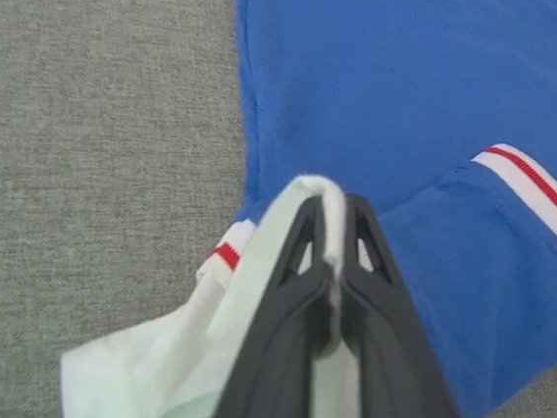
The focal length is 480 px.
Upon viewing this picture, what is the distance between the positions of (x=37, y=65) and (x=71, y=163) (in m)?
0.041

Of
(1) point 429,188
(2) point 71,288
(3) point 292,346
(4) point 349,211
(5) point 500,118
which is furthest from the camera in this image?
(5) point 500,118

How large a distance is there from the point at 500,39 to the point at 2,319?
0.816 ft

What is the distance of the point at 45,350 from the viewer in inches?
6.01

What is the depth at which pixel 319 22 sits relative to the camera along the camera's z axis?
215 millimetres

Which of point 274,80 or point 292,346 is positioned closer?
point 292,346

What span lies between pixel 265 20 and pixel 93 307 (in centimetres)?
12.6

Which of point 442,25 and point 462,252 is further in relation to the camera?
point 442,25

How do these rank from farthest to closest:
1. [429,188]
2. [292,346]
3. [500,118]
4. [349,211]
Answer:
[500,118], [429,188], [349,211], [292,346]

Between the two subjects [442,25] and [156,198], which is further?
[442,25]

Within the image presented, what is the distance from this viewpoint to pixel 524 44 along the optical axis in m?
0.248

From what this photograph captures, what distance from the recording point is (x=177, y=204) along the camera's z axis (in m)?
0.173

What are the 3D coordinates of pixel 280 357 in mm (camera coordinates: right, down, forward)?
(1, 20, 69)

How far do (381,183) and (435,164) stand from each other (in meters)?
0.030

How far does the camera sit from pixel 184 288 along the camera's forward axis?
165 millimetres

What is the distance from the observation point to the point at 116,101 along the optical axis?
0.590 feet

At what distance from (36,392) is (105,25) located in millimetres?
128

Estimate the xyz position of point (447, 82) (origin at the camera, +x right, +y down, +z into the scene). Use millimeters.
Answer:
(81, -60, 220)

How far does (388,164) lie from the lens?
194 millimetres

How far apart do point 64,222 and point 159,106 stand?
0.168 ft

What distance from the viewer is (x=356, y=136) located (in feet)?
0.642

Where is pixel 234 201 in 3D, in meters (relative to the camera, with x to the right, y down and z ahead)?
(-0.015, -0.003, 0.178)

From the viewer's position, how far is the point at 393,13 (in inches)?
9.10
